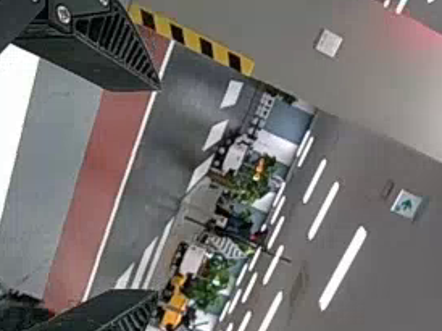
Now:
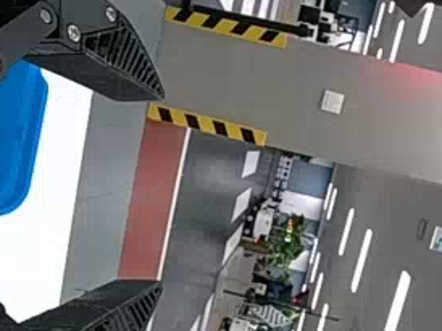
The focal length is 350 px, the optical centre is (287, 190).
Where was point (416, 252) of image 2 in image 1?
[378, 211]
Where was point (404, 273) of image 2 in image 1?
[361, 229]
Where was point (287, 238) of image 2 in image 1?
[256, 177]
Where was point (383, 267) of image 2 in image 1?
[342, 220]
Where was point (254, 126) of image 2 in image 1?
[242, 53]
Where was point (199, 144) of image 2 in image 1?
[181, 62]
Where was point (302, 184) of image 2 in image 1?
[280, 126]
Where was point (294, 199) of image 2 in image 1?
[269, 140]
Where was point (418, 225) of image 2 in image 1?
[385, 186]
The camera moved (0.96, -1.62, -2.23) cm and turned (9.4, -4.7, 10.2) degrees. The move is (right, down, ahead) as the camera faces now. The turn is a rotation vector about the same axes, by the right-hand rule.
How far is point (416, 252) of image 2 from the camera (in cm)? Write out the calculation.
Same point in image 1: (378, 211)
Lens distortion: small
Without the rotation = (378, 211) rotated by (-9.4, 4.7, -10.2) degrees = (419, 251)
Shift in x = 419 - 416 = 3 px, too small to triangulate
Depth by eye ≈ 423.2 cm
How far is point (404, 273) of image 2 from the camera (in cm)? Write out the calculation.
Same point in image 1: (361, 229)
Lens distortion: small
Without the rotation = (361, 229) rotated by (-9.4, 4.7, -10.2) degrees = (406, 273)
Shift in x = 406 - 404 = 2 px, too small to triangulate
Depth by eye ≈ 439.8 cm
